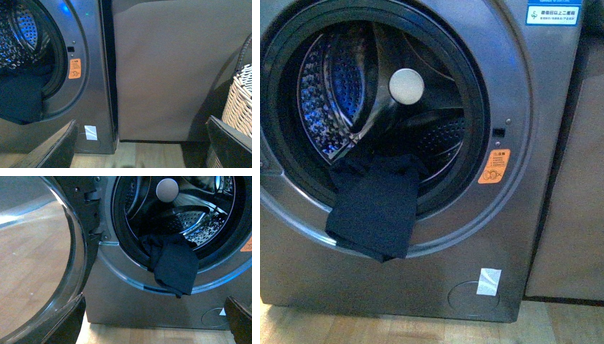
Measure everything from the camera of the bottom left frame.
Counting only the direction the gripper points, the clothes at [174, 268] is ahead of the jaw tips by 14.4 inches.
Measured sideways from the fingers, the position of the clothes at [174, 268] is 4.0 inches to the right.
